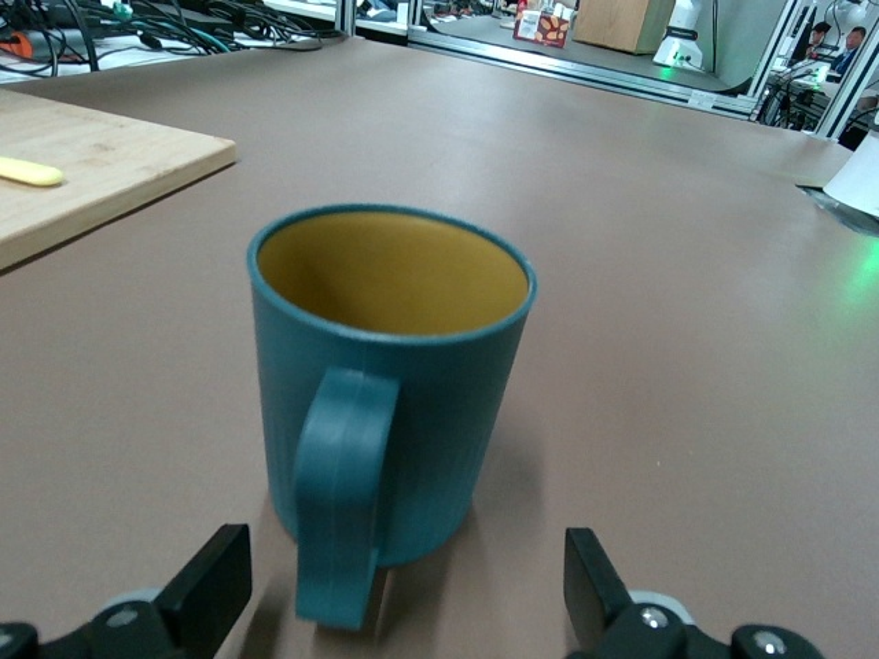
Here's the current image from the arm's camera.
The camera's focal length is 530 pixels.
Q: in the tool frame, how should the end effector translate to align with the handle near (339, 453)?
=> 0.011 m to the left, then 0.043 m up
how do i move the hand so it points straight at the cup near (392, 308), left/right and up/down
=> 0.009 m to the left, then 0.069 m up
Determine if the end effector, advanced 0.057 m along its pointing direction, would still be short of the cup.
=> No
Along the viewing direction, how far away is the handle near (339, 453)?
=> About 0.109 m
